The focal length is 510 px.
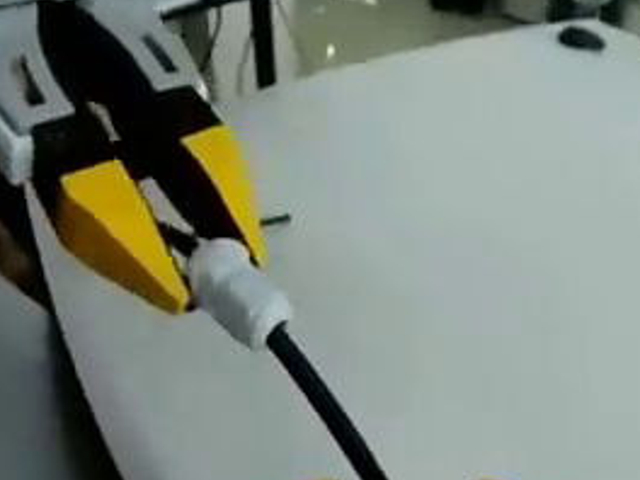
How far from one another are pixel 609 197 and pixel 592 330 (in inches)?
7.85

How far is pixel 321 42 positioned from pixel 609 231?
2.732m

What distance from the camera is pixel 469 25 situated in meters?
3.207

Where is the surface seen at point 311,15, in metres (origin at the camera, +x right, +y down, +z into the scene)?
(-0.091, -1.549, 3.323)

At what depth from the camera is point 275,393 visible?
1.071 ft

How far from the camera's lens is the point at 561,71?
2.454 feet

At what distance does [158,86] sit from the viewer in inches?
6.51

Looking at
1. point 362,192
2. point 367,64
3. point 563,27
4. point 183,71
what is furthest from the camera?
point 563,27

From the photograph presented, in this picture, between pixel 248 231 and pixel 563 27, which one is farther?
pixel 563 27

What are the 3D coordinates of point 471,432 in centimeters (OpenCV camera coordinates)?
(9.3, 12.3, 29.9)

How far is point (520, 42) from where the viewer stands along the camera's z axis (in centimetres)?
84.6

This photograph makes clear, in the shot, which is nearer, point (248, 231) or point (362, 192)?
point (248, 231)

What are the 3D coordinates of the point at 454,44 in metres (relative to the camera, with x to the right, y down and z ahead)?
(0.224, -0.337, 0.815)

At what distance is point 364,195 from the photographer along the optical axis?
0.487 meters

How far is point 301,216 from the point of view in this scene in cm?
46.3

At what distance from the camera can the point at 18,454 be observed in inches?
9.85

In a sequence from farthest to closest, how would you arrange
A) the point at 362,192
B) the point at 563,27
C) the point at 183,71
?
the point at 563,27 > the point at 362,192 > the point at 183,71

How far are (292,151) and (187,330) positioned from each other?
0.826 ft

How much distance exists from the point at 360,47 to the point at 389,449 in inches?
111.16

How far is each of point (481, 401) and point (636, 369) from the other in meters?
0.129

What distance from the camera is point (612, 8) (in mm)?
2778

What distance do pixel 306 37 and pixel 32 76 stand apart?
3.069 meters

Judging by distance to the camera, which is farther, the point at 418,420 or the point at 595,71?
the point at 595,71
